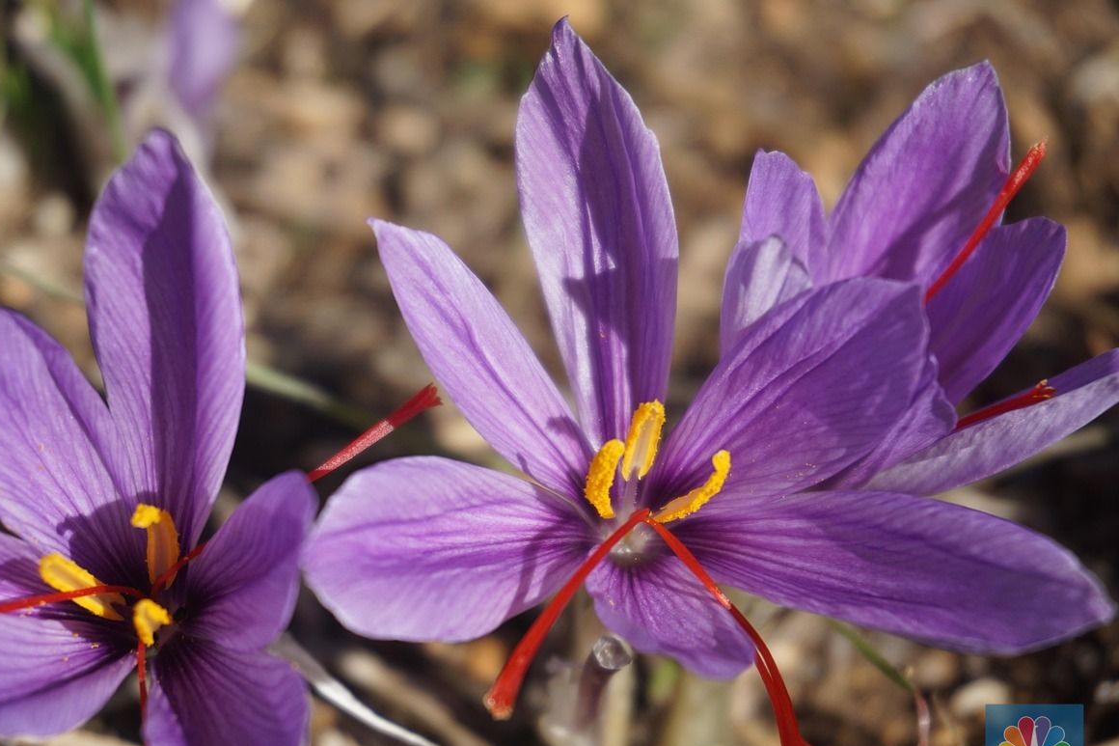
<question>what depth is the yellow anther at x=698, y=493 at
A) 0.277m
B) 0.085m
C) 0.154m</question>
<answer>C) 0.154m</answer>
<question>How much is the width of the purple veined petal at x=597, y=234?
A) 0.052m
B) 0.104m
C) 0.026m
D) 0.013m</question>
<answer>D) 0.013m</answer>
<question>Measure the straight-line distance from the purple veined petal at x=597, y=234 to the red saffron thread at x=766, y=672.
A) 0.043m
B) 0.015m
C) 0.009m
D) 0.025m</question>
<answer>A) 0.043m</answer>
